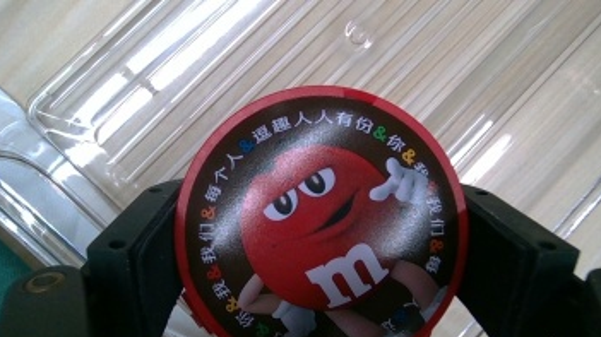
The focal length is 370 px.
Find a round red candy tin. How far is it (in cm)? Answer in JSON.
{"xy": [322, 224], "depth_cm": 7.9}
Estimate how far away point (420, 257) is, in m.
0.081
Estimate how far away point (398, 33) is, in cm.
17.2
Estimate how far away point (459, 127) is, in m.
0.176
